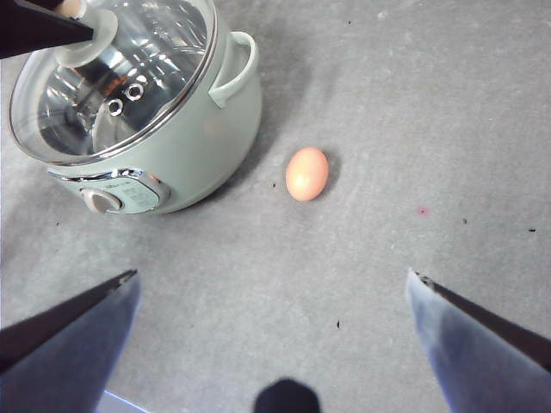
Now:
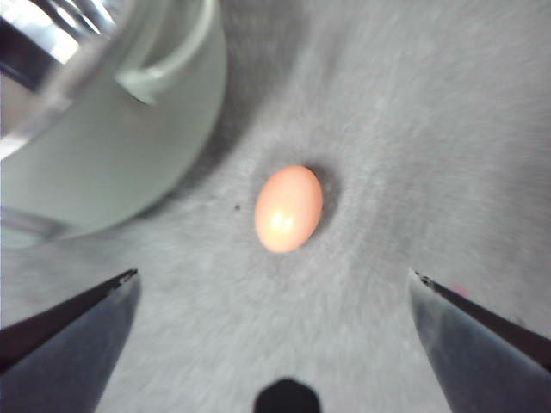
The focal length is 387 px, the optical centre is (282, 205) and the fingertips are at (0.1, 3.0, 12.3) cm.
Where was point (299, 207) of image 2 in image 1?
[313, 170]
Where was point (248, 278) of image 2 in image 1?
[285, 225]
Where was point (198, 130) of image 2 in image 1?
[248, 132]
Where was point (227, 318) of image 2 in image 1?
[275, 251]
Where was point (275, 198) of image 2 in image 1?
[297, 165]
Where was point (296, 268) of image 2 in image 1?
[316, 214]
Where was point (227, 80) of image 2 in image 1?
[262, 107]
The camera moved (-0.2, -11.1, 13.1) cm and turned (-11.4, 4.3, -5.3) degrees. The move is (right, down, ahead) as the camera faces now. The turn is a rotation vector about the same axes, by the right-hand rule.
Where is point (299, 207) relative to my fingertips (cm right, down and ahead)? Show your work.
Same point in image 1: (313, 170)
Lens distortion: small
Without the rotation = (313, 170) rotated by (11.4, -4.3, 5.3) degrees = (291, 92)
Parallax in y = 92 - 207 = -115 px
Pixels from centre = 92 - 205 = -113 px
Depth = (focal length * move down - pixels from centre * move ahead) / parallax = (387 * (-11.1) - (-113) * 13.1) / (-115) = (-4295.7 - (-1480.3)) / (-115) = -2815.4 / (-115) = 24.5 cm
Right of the camera = (x - centre x) * depth / focal length = (299 - 282) * 24.5 / 387 = 1.1 cm
Down from the camera = (y - centre y) * depth / focal length = (207 - 205) * 24.5 / 387 = 0.1 cm
Offset = (right, down, depth) - fingertips = (1.1, 0.1, 24.5) - (0.1, 3.0, 12.3) = (1.0, -2.9, 12.2) cm
Would closing now pinch that exact spot? no
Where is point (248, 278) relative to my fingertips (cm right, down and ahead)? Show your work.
Same point in image 1: (285, 225)
Lens distortion: small
Without the rotation = (285, 225) rotated by (11.4, -4.3, 5.3) degrees = (257, 146)
Parallax in y = 146 - 278 = -132 px
Pixels from centre = 146 - 205 = -59 px
Depth = (focal length * move down - pixels from centre * move ahead) / parallax = (387 * (-11.1) - (-59) * 13.1) / (-132) = (-4295.7 - (-772.9)) / (-132) = -3522.8 / (-132) = 26.7 cm
Right of the camera = (x - centre x) * depth / focal length = (248 - 282) * 26.7 / 387 = -2.3 cm
Down from the camera = (y - centre y) * depth / focal length = (278 - 205) * 26.7 / 387 = 5.0 cm
Offset = (right, down, depth) - fingertips = (-2.3, 5.0, 26.7) - (0.1, 3.0, 12.3) = (-2.4, 2.0, 14.4) cm
Would closing now pinch that exact spot? no
